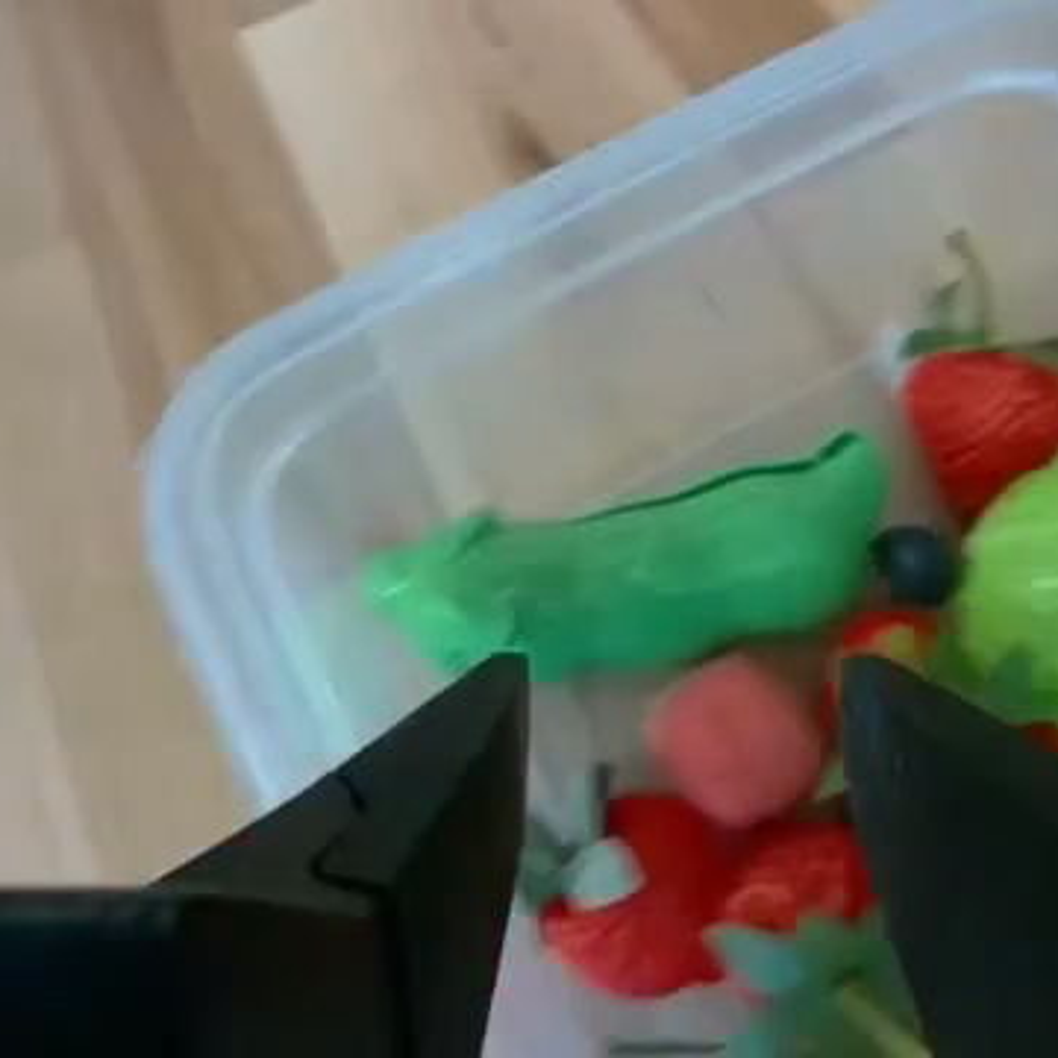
Tell me the width of the dark berry in the real world. In millimetres, please. Leave out the unit.
=> 14
What is the depth value of the dark berry? In millimetres, please. Leave out the unit.
=> 156
What's the camera's distance to the strawberry @ (991, 395)? In millimetres, please. Leave out the unit.
=> 164
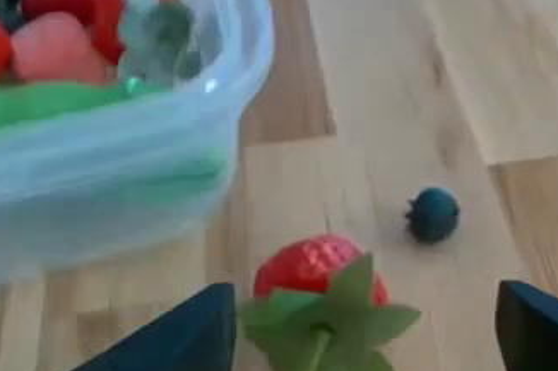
Tell me the width of the small dark berry @ (433, 209) in the real world. In millimetres, please. Leave out the unit.
=> 15
What is the depth value of the small dark berry @ (433, 209)? In millimetres, please. Leave out the unit.
=> 154
What's the camera's distance to the red strawberry @ (300, 269)? In millimetres, please. Leave out the unit.
=> 123
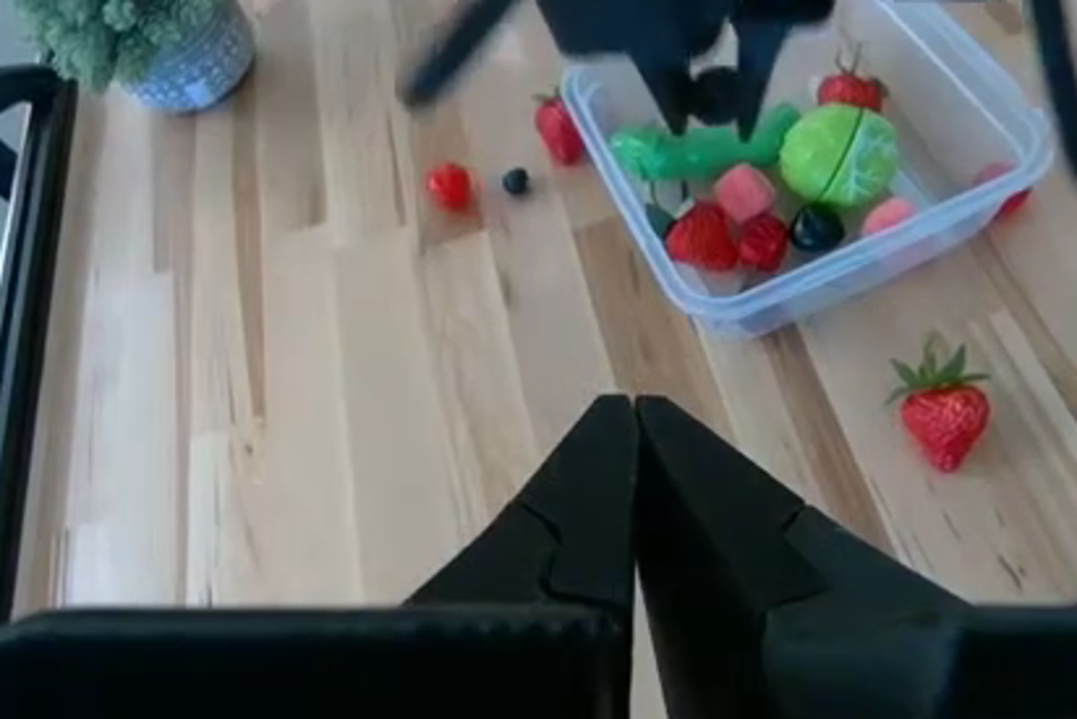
Tell me the width of the green cabbage-like ball @ (837, 163) in the real world. In millimetres, please. Leave out the unit.
=> 53
What is the depth value of the green cabbage-like ball @ (837, 163)? In millimetres, please. Leave out the unit.
=> 390
What's the camera's distance to the strawberry @ (699, 236)? In millimetres, please. Leave out the unit.
=> 405
